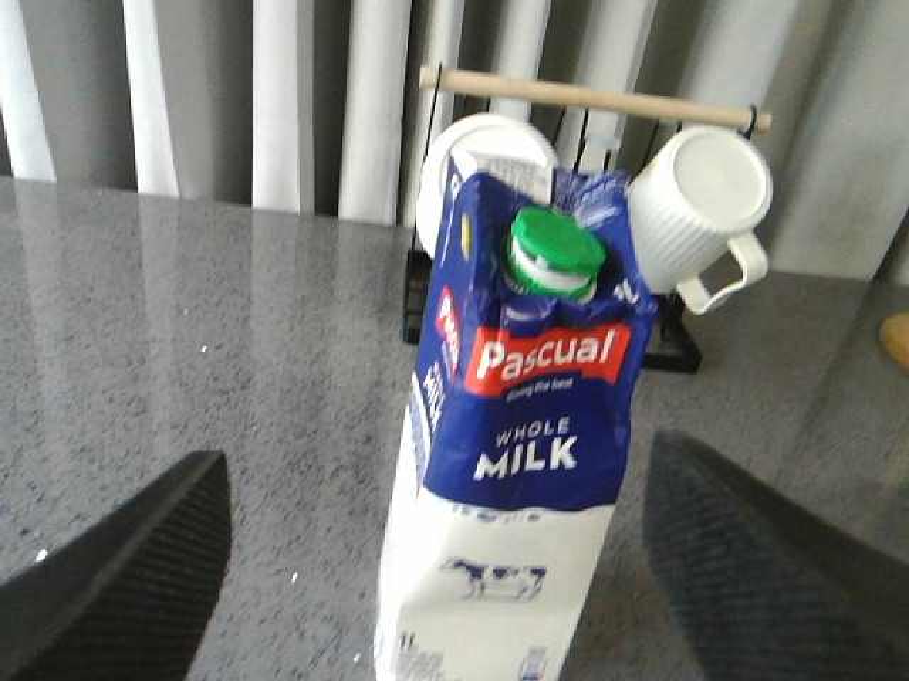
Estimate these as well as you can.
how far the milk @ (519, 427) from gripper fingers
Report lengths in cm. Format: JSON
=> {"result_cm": 10.4}
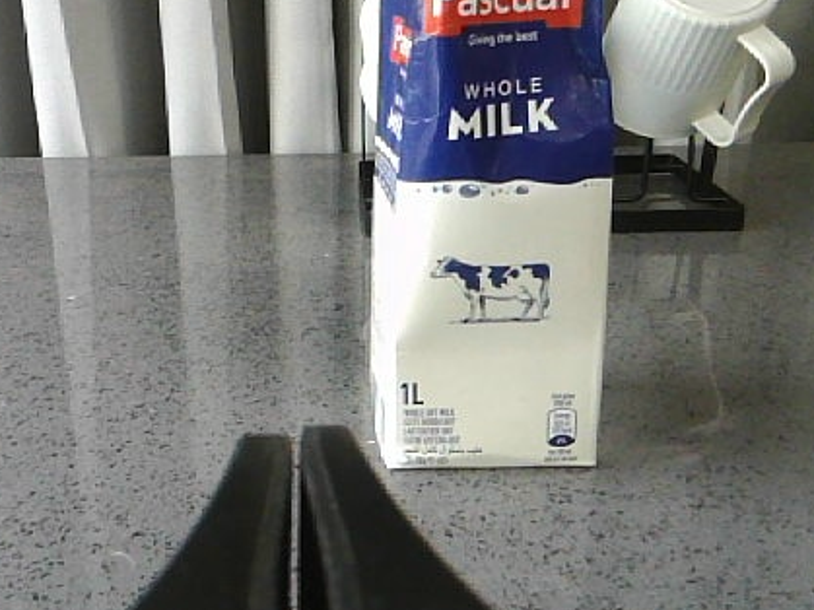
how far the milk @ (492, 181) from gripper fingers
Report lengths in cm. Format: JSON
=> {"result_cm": 19.3}
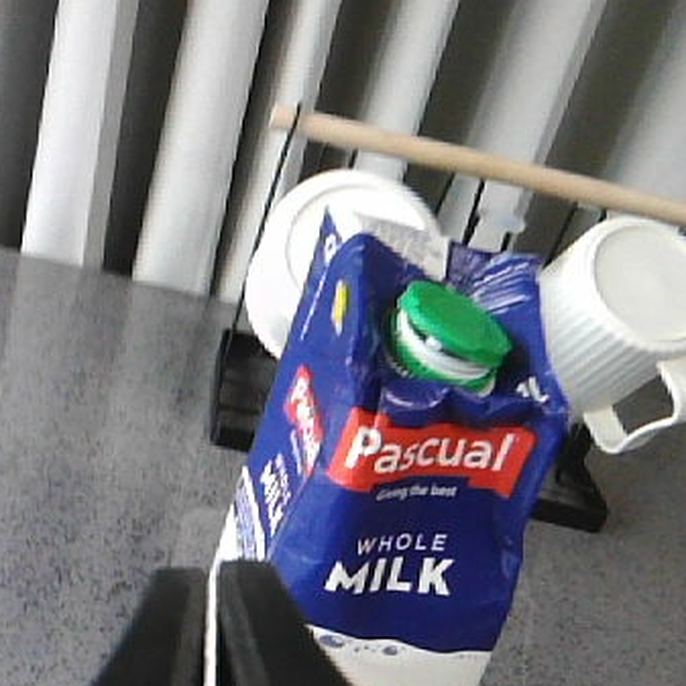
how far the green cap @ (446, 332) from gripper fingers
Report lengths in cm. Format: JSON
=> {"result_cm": 14.3}
